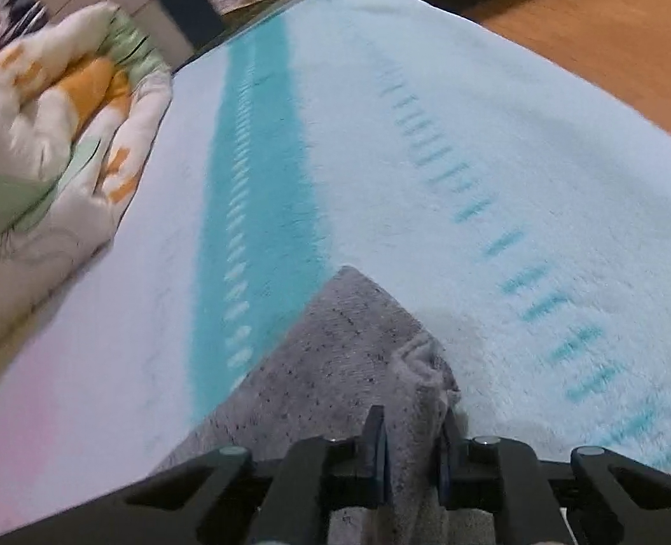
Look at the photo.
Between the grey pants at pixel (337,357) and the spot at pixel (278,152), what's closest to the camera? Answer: That's the grey pants at pixel (337,357).
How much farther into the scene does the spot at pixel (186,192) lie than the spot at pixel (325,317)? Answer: Looks like 263 millimeters.
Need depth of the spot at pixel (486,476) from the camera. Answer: That's 84 millimeters.
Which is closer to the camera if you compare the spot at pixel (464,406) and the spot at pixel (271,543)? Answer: The spot at pixel (271,543), by the look of it.
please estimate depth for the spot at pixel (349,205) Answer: I'd say 281 millimeters.
